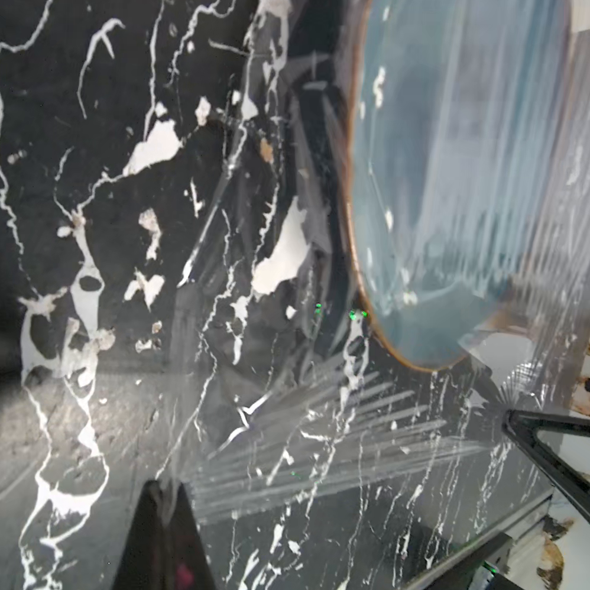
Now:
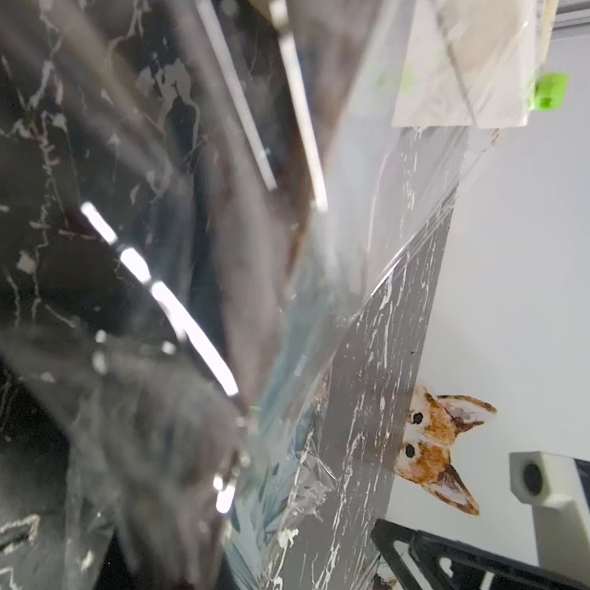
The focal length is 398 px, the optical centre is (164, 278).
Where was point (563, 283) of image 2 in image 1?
out of view
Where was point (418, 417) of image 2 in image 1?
out of view
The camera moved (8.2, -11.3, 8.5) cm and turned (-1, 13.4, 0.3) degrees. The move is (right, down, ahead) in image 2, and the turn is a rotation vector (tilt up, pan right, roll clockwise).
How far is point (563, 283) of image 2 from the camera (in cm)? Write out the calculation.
Same point in image 1: out of view, so can't triangulate
Depth ≈ 49.5 cm
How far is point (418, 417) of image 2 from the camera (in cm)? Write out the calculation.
Same point in image 1: out of view, so can't triangulate
Depth ≈ 58.0 cm
